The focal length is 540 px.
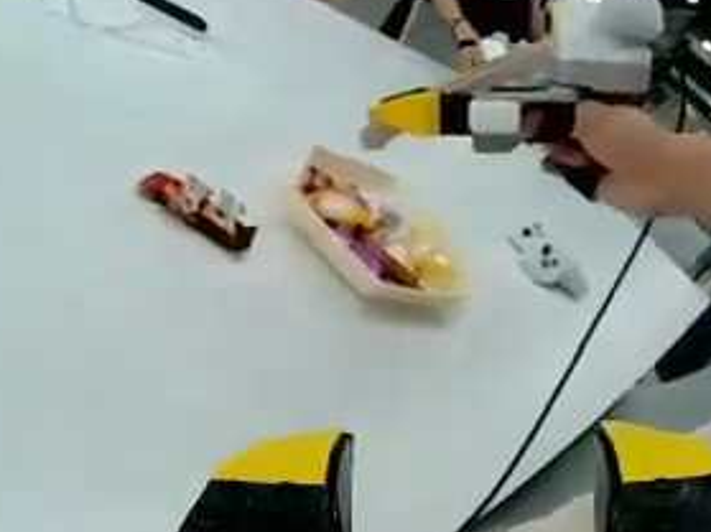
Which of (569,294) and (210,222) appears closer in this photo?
(210,222)

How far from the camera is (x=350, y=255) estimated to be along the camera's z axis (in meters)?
0.486

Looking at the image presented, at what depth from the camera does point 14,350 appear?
24.5 cm

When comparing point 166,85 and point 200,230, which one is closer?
point 200,230

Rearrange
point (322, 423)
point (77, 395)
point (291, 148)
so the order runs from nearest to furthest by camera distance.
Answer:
1. point (77, 395)
2. point (322, 423)
3. point (291, 148)

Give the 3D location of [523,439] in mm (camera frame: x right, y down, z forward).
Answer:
(144, 161, 457)

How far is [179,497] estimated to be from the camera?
0.248 m

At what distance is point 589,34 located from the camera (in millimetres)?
353

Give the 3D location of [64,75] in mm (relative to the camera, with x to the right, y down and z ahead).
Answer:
(-295, -169, 453)

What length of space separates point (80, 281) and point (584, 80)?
0.382m

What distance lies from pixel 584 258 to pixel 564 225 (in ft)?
0.575

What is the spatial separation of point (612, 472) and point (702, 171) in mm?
361

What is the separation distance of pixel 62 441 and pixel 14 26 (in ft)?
1.451

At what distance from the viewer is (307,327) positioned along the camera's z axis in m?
0.420

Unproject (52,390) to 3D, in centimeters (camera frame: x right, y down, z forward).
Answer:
(-16.0, 7.0, 24.5)

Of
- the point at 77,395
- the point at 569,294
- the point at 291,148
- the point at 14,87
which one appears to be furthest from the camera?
the point at 569,294

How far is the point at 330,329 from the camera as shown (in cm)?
43.3

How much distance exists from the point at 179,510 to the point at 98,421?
2.36 inches

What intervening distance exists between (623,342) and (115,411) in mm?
796

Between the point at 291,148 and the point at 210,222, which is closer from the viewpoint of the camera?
the point at 210,222

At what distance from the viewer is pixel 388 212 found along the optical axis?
1.948 ft

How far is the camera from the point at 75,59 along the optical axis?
486 mm

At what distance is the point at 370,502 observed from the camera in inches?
12.41
